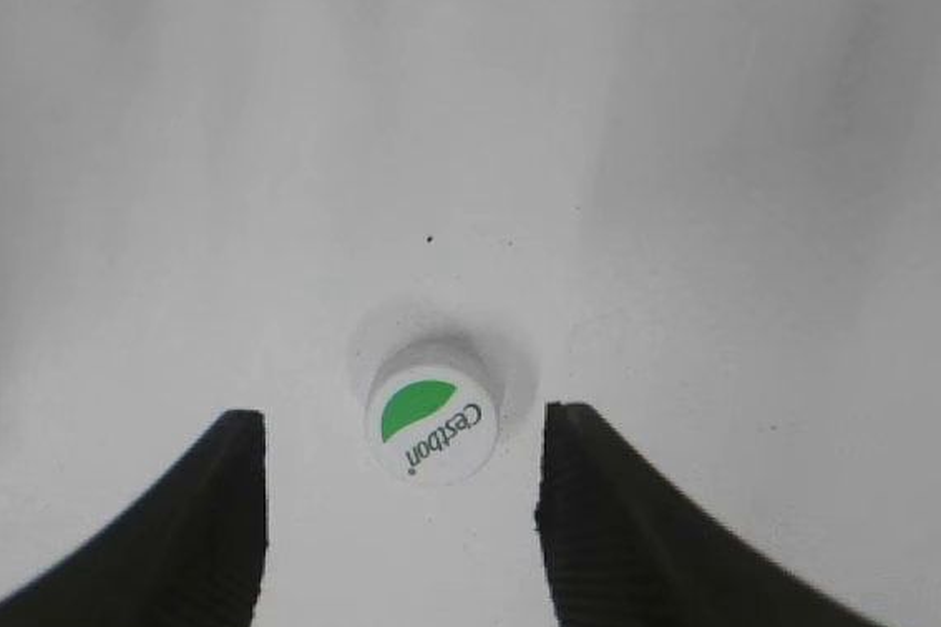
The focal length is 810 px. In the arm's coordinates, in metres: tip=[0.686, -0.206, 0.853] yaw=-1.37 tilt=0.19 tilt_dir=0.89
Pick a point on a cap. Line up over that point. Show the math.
Cap: at (437, 413)
Where the gripper would land: (436, 325)
Gap right in the picture ~ 0.001 m
Gap up in the picture ~ -0.017 m
Picture right, in the arm's axes = (cos(yaw), sin(yaw)) = (cos(-1.37), sin(-1.37)) = (0.199, -0.980)
Picture up, in the arm's axes = (-sin(yaw), cos(yaw)) = (0.980, 0.199)
Move = gap right * picture right + gap up * picture up = 0.001 * (0.199, -0.980) + (-0.017) * (0.980, 0.199) = (-0.016, -0.004) m
New position = tip + move = (0.686, -0.206) + (-0.016, -0.004) = (0.670, -0.210) m
Distance to move = sqrt((-0.016)**2 + (-0.004)**2) = 0.016 m
Lined up before moving (within 0.02 m)? 0.016 < 0.02, so yes
